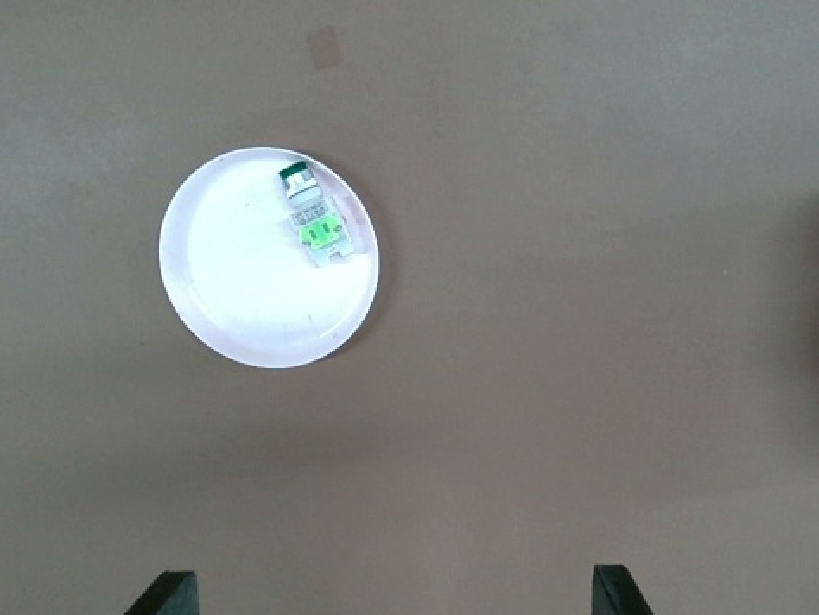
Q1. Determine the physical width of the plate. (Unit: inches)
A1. 7.2

